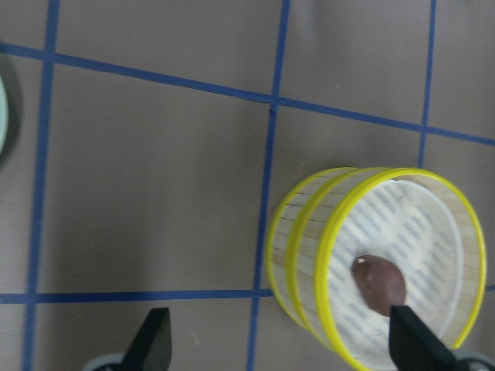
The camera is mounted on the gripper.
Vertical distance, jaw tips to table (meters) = 0.26
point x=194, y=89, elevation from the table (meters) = 0.00
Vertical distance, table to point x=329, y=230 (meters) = 0.12
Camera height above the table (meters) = 0.41
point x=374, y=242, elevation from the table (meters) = 0.08
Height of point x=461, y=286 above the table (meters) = 0.10
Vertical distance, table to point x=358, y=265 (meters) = 0.10
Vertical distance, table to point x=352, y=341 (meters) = 0.09
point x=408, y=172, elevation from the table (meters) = 0.12
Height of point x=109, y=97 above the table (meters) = 0.00
